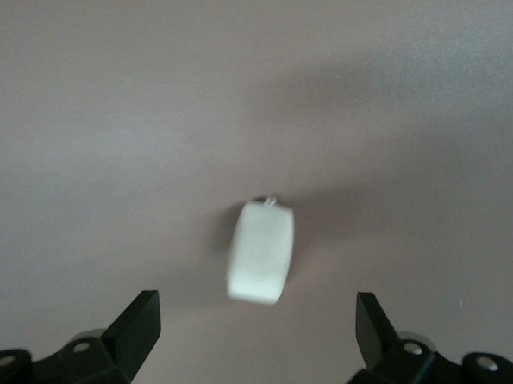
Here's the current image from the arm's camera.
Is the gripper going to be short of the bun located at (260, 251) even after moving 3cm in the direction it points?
yes
